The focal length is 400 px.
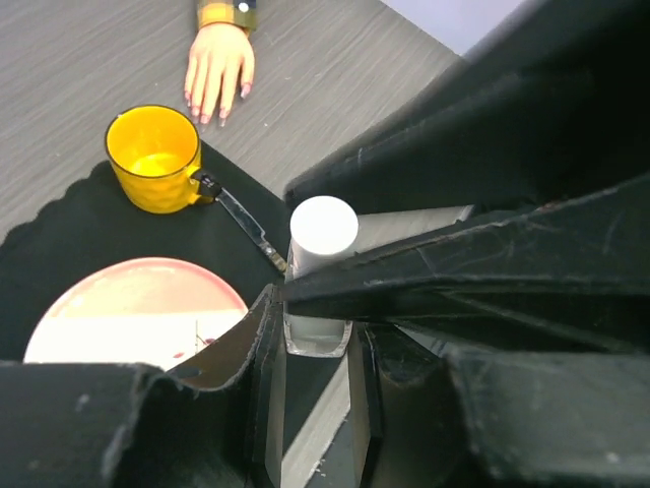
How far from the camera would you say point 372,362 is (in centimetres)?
8.3

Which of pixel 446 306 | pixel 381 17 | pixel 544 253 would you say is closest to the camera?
pixel 544 253

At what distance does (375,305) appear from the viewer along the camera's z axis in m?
0.088

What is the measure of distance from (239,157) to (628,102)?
1.547 ft

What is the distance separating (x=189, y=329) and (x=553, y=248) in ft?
1.280

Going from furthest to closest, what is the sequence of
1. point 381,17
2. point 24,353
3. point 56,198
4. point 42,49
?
1. point 381,17
2. point 42,49
3. point 56,198
4. point 24,353

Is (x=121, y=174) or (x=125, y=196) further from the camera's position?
(x=125, y=196)

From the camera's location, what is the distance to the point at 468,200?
107 mm

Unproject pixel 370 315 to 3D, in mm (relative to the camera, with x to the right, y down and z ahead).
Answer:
(11, 17, 95)

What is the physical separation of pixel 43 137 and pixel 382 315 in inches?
20.29

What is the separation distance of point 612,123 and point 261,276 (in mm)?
392

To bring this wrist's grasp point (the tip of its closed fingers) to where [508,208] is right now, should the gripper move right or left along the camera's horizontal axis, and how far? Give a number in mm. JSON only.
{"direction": "right", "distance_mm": 55}

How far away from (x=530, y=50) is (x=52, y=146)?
1.722 feet

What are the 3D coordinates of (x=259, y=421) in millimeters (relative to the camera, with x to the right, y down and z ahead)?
(-13, 34, 76)

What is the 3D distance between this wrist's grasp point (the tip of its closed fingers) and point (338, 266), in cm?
6.2

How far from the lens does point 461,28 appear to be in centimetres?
69.4

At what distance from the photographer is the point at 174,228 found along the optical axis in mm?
444

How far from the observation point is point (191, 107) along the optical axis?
51.2 cm

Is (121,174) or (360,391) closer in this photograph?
(360,391)

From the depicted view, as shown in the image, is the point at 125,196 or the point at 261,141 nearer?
the point at 125,196

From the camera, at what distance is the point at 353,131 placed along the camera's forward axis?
574mm

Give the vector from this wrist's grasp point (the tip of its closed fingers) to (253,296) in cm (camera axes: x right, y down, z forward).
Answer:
(-7.6, 3.7, 28.7)

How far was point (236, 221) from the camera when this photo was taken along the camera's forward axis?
46.5 centimetres

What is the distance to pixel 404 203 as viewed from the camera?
0.105 metres

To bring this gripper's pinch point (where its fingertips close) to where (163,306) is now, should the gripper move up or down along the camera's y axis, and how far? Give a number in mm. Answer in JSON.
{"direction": "down", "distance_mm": 43}

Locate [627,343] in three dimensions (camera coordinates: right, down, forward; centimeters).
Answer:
(6.2, 2.0, 8.2)
